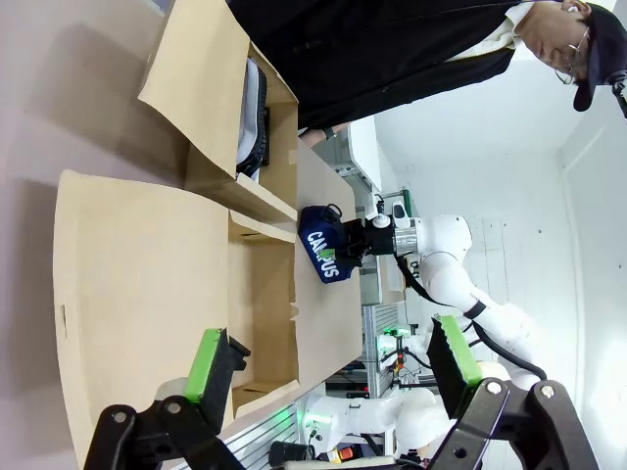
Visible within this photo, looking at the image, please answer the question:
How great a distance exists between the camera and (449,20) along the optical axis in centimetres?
55.0

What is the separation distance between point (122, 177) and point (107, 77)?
123 mm

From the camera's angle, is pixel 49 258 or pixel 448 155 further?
pixel 448 155

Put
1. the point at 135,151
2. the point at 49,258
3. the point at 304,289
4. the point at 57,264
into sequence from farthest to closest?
the point at 304,289, the point at 135,151, the point at 49,258, the point at 57,264

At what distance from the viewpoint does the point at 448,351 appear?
0.119 m

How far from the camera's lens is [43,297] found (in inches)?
10.09

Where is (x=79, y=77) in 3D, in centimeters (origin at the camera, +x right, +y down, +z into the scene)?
(-25.4, -17.7, 29.8)

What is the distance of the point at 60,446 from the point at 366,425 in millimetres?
884

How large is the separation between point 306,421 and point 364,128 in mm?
1278

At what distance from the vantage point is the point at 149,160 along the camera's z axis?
1.313 feet

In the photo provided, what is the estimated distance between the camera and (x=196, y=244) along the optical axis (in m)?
0.346

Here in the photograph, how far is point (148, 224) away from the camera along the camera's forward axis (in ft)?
0.965

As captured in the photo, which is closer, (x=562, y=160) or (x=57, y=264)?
(x=57, y=264)

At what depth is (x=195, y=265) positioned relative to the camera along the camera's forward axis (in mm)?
342

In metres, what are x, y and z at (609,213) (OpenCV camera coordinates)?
(2.676, -0.237, 2.396)

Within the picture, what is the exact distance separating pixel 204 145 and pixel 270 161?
0.258 meters

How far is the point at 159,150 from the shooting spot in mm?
418

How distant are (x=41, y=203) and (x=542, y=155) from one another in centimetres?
414.1

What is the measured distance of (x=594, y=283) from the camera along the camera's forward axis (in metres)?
2.631

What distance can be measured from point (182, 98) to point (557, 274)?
12.259 ft

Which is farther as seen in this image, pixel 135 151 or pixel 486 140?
pixel 486 140

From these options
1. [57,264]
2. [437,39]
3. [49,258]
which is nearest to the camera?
[57,264]

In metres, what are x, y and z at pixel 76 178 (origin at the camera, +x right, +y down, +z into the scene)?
(-0.190, -0.050, 0.239)
